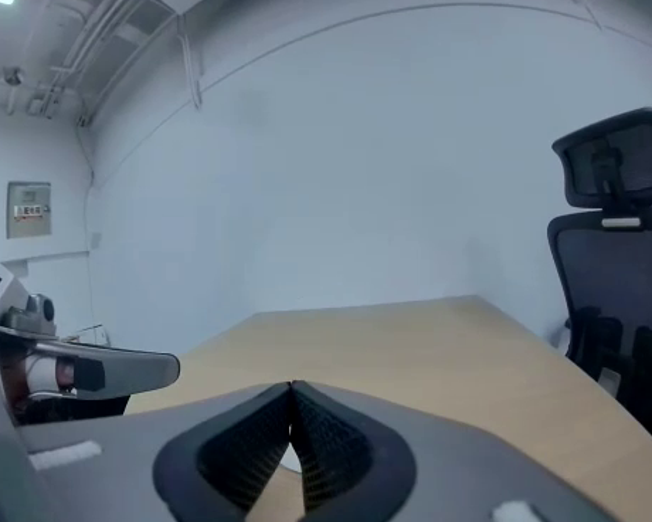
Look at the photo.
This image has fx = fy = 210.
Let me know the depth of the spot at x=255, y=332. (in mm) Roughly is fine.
728

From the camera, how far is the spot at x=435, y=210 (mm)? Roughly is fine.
783

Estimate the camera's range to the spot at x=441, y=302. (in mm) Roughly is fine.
736

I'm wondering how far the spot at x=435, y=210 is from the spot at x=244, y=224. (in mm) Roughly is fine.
841

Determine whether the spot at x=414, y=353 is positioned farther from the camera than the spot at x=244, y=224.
no

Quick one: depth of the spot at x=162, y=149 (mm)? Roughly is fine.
1140

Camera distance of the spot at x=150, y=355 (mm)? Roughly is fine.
124

